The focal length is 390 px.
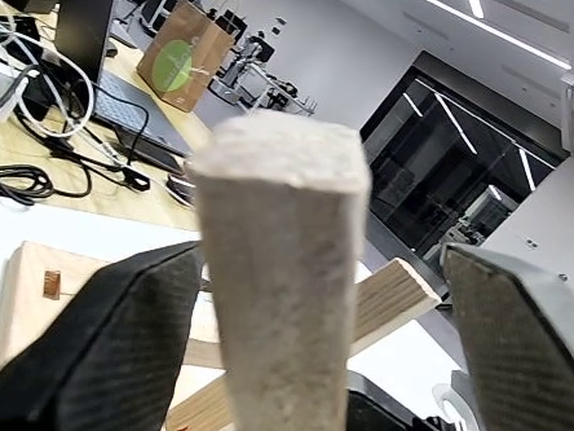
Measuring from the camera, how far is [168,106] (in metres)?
1.25

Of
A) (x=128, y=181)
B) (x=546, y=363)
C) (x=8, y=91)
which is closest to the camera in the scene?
(x=546, y=363)

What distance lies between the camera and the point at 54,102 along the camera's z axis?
682 mm

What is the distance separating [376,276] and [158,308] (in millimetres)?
193

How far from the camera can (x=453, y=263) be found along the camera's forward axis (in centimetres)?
8.7

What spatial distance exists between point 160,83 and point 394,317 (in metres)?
1.22

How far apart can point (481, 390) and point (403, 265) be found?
17.3 centimetres

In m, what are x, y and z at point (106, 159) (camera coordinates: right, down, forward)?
(-0.293, -0.089, 0.686)

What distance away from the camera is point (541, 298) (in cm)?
5.8

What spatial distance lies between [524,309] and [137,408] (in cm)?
6.6

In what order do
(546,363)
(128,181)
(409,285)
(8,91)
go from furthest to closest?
(128,181) → (8,91) → (409,285) → (546,363)

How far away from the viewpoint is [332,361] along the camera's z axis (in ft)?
0.19

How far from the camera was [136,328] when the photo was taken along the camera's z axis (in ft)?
0.22

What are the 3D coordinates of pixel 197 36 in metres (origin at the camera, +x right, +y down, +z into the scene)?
(-0.257, -0.519, 1.224)

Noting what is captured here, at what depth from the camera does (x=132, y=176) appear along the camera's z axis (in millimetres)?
664

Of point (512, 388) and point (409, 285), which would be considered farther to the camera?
point (409, 285)

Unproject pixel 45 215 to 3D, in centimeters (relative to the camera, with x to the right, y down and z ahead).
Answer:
(-26.1, 0.2, 45.9)

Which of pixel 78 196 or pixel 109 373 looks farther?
pixel 78 196

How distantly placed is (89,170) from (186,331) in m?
0.61

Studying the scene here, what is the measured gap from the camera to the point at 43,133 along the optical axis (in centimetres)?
60.7

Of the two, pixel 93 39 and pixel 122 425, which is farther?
pixel 93 39

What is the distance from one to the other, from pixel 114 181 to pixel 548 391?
2.188 ft

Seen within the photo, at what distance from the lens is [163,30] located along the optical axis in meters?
1.31
